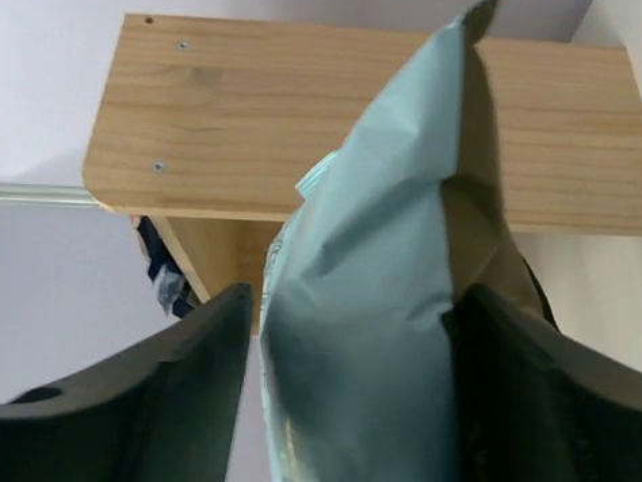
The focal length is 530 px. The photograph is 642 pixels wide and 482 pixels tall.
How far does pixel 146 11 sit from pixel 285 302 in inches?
24.30

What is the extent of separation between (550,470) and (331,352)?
2.03 inches

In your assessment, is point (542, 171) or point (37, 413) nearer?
point (37, 413)

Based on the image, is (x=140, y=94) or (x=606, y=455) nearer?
(x=606, y=455)

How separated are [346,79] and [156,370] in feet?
1.357

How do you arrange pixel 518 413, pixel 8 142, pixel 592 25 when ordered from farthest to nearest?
pixel 8 142 → pixel 592 25 → pixel 518 413

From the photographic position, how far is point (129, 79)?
462mm

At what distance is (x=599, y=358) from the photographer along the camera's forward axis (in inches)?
3.53

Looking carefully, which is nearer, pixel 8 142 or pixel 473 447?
pixel 473 447

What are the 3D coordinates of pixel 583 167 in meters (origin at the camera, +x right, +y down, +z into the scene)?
(0.223, -0.063, 0.432)

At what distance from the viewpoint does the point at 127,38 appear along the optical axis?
1.581 ft

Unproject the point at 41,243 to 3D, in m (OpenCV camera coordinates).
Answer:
(-0.505, 0.003, 0.998)

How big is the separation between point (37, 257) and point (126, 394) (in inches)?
40.40

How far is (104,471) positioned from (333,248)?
0.065m

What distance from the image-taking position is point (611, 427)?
0.061 metres

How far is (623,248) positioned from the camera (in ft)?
1.593

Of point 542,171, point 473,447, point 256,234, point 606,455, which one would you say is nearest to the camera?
point 606,455

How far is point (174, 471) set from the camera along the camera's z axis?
0.302 feet

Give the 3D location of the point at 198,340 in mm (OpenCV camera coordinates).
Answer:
(-23, 19, 105)

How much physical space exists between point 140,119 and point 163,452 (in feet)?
1.315

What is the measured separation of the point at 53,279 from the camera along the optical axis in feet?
3.182

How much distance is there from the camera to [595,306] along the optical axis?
0.536m

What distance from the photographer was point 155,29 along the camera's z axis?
0.487 meters
